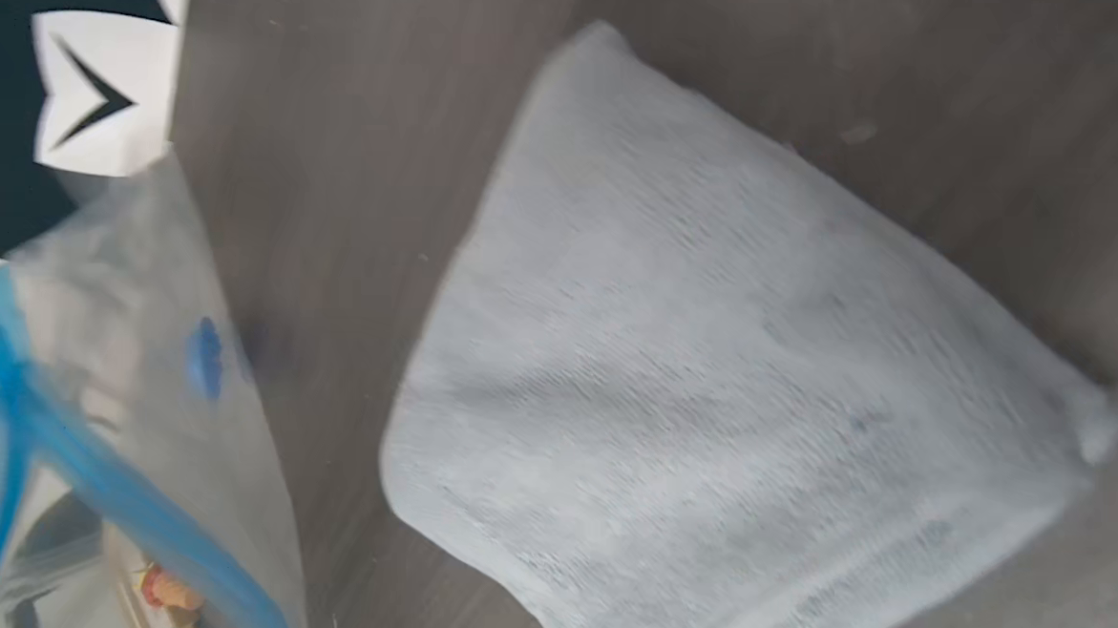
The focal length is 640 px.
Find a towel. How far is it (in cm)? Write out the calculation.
Pixel: (731, 427)
Edge pixels: (466, 237), (911, 616)
Span in pixels = sqrt((911 - 466)^2 + (616 - 237)^2) = 585 px
Physical span ≈ 16.5 cm
Distance = focal length * physical span / span in pixels = 640 * 16.5 / 585 = 18.1 cm
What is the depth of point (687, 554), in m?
0.198
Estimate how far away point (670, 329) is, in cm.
18.5
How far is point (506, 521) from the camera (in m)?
0.235
